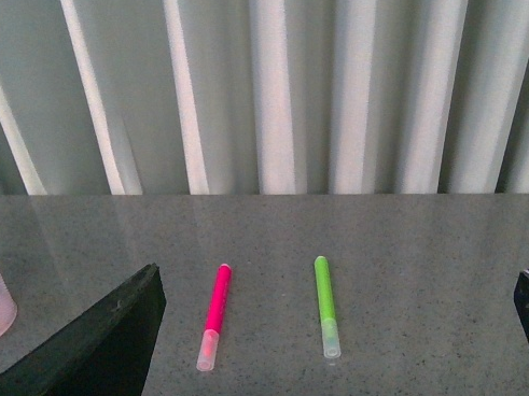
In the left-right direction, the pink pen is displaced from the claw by 92 millimetres left.
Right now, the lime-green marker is 348 millimetres from the gripper tips.
